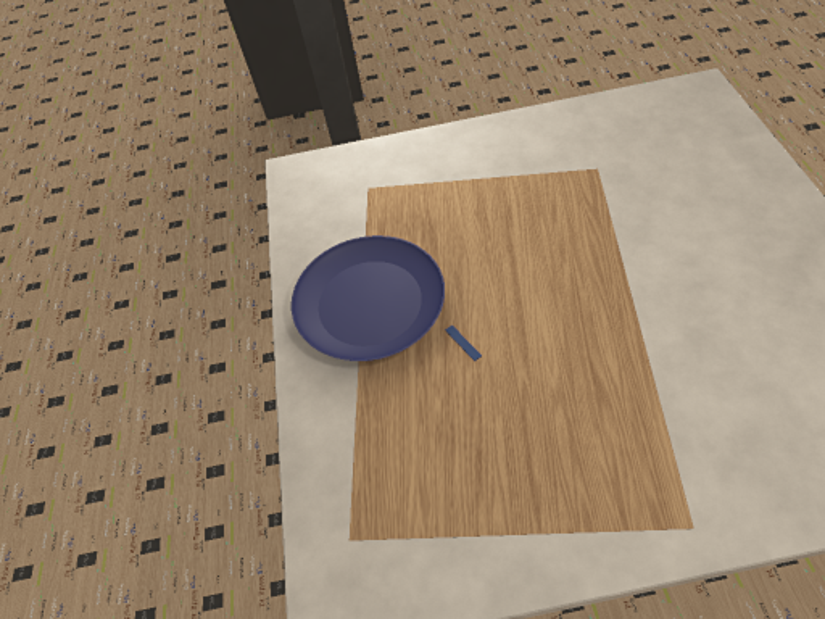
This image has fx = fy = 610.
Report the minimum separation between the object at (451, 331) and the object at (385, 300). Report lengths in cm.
2.3
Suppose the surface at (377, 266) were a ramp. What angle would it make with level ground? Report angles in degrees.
3
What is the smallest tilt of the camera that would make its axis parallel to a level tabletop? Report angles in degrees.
54
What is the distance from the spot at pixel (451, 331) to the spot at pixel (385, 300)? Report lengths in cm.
11.9
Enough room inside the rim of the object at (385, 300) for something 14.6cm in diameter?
Yes.
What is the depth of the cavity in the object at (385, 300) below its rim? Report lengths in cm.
2.1
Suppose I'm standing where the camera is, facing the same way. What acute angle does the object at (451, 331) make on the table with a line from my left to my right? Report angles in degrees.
54
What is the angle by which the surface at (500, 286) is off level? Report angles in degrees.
0
